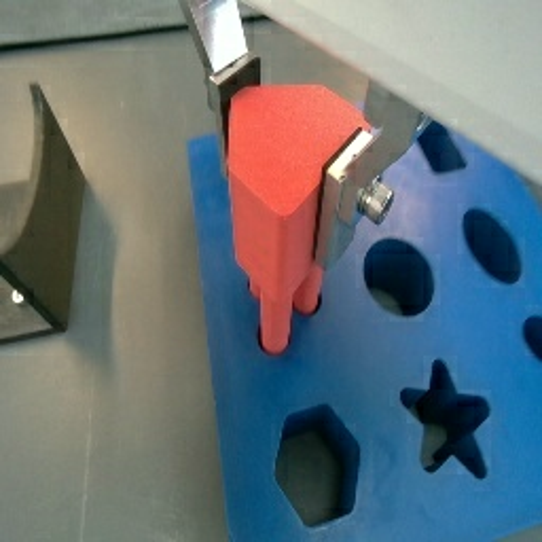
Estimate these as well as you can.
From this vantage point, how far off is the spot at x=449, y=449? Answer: About 187 millimeters.
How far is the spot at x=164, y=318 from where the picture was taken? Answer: About 250 millimeters.
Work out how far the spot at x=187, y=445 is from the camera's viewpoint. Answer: About 214 millimeters.
